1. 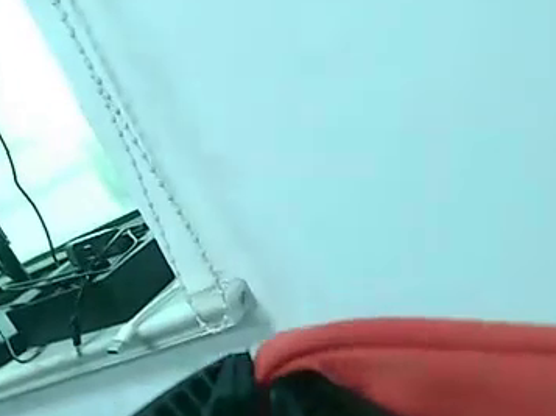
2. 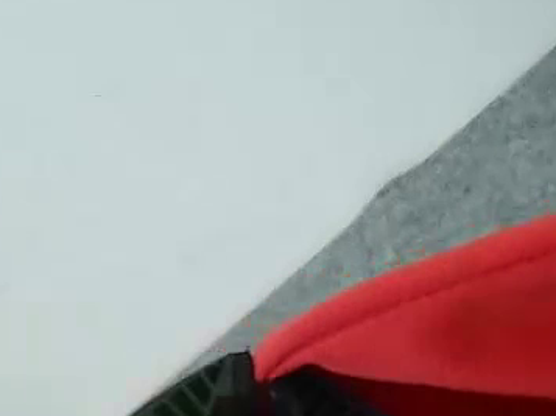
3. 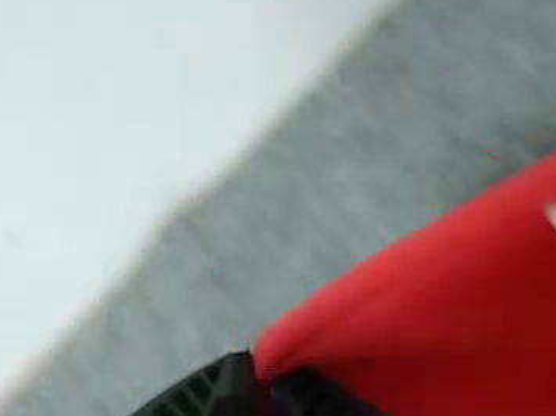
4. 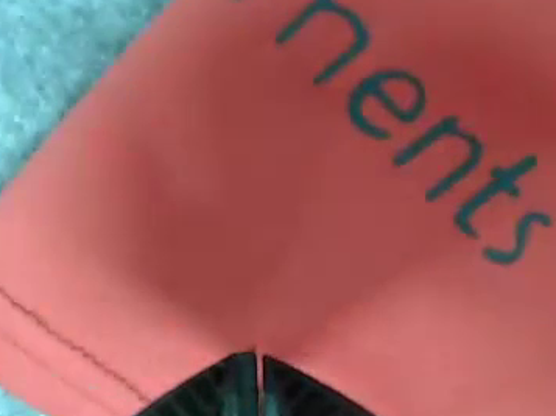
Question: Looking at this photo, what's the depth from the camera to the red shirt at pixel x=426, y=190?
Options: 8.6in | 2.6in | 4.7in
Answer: 4.7in

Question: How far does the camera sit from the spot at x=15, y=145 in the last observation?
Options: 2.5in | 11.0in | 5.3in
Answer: 5.3in

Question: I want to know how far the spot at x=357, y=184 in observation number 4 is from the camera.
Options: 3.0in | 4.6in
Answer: 4.6in

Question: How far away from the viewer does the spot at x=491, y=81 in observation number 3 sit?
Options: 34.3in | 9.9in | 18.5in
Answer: 9.9in

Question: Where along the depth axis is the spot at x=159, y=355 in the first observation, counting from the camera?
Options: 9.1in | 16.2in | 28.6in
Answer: 28.6in

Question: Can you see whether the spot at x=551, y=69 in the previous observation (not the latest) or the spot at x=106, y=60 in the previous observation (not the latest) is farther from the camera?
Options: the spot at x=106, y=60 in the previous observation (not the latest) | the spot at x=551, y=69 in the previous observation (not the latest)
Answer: the spot at x=106, y=60 in the previous observation (not the latest)

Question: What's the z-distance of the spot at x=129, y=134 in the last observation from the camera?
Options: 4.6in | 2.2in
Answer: 4.6in

